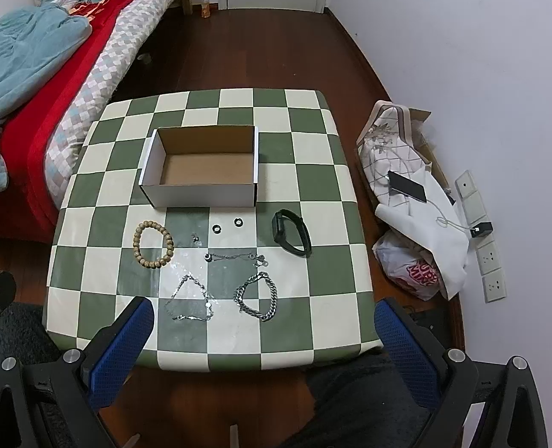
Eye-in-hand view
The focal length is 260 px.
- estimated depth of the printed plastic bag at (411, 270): 73.2 centimeters
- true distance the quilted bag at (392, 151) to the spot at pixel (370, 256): 38.4 centimeters
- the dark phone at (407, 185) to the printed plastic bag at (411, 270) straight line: 27.4 centimeters
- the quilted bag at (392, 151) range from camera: 85.3 centimeters
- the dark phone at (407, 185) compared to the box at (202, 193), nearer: the box
